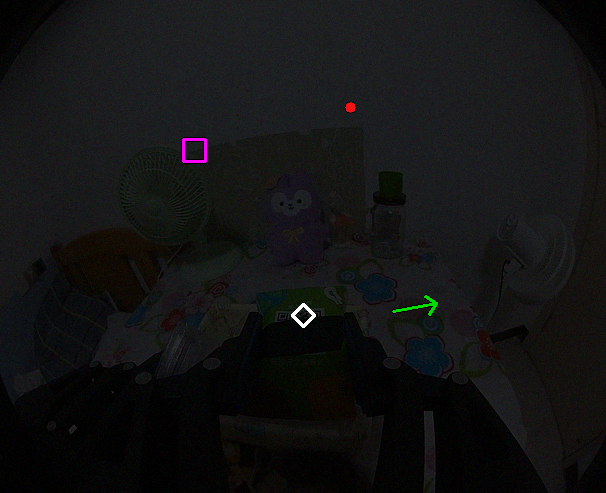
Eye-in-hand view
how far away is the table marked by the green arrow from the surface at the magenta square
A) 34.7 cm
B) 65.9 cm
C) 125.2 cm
B) 65.9 cm

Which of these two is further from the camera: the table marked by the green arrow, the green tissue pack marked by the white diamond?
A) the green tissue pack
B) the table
B) the table

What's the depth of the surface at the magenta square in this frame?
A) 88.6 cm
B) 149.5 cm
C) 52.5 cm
C) 52.5 cm

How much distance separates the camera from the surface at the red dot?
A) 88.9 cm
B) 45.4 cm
B) 45.4 cm

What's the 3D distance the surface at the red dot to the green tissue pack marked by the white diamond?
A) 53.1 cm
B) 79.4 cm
A) 53.1 cm

